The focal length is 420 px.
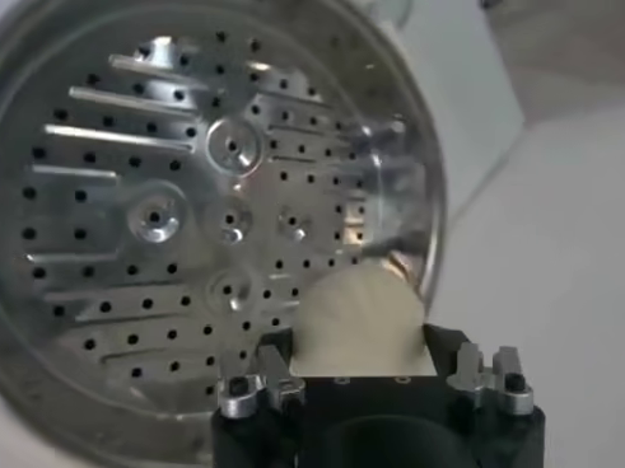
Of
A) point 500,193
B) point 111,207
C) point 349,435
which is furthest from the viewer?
point 500,193

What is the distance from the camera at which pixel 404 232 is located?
34.6cm

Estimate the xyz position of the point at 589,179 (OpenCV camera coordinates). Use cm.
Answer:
(38.7, -7.6, 55.6)

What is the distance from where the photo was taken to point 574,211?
0.53 metres

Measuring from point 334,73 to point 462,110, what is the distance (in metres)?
0.37

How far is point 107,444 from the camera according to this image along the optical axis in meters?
0.22

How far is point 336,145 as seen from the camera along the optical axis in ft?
1.15

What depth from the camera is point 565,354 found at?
0.40 m

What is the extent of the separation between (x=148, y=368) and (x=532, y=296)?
0.41m

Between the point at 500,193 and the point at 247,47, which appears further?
the point at 500,193

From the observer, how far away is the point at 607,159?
565mm

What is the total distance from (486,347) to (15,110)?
464 millimetres

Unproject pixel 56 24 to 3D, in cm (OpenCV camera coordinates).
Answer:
(-13.2, -10.9, 22.8)

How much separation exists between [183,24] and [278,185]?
0.12 meters

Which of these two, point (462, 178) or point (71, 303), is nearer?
point (71, 303)

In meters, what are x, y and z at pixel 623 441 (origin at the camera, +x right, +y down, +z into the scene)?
(0.259, 0.173, 0.325)

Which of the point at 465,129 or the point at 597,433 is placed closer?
the point at 597,433

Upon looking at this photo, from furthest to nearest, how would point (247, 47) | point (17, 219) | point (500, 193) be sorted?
point (500, 193)
point (247, 47)
point (17, 219)

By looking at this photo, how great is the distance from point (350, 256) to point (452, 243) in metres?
0.31

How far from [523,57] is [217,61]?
897 mm

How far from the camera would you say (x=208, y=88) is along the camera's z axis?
29.4cm

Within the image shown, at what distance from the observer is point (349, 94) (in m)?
0.35

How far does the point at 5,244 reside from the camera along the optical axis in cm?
23.9
